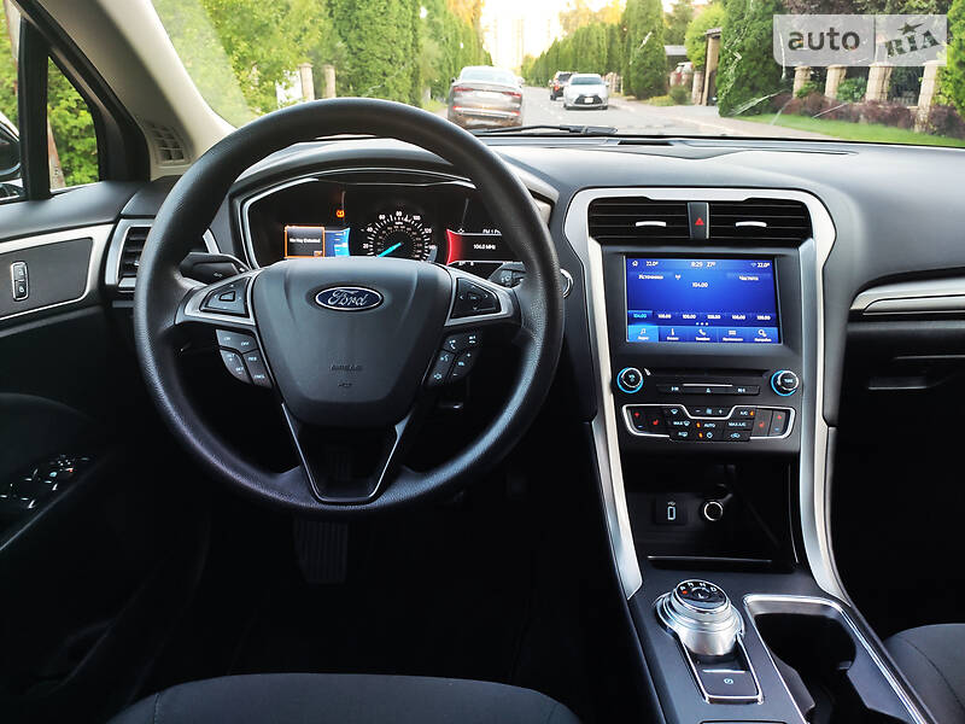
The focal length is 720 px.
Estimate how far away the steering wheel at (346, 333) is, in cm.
65.0
